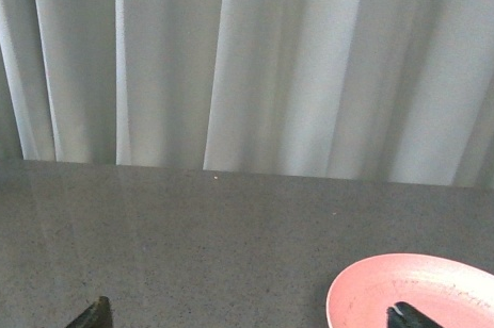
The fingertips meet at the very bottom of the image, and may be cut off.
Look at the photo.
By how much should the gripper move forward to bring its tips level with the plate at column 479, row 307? roughly 0.262 metres
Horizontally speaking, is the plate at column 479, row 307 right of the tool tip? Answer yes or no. yes
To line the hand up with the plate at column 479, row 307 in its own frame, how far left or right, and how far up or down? 0.277 metres to the right, 0.226 metres down
